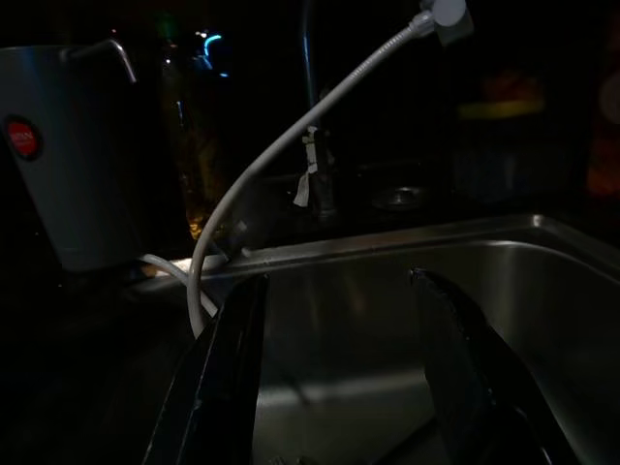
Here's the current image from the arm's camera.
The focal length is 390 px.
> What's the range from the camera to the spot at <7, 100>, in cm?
~39.8 cm
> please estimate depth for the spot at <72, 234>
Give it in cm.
~44.9 cm
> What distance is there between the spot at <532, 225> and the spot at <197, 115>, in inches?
~17.1 in
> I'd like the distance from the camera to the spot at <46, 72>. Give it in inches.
~15.3 in
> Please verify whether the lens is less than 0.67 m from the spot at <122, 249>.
yes
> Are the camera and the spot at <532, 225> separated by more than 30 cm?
yes
